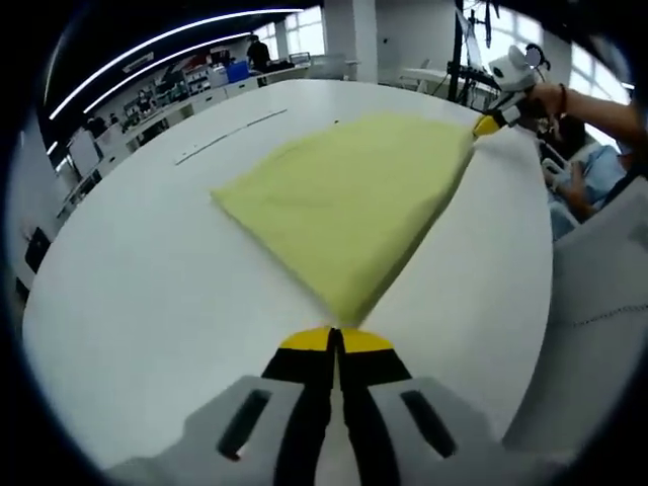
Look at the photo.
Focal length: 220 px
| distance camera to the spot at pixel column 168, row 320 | 0.13 meters |
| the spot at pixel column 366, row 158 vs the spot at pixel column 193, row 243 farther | the spot at pixel column 366, row 158 |
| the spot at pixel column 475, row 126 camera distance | 0.27 meters |
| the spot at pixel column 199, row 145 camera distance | 0.37 meters |
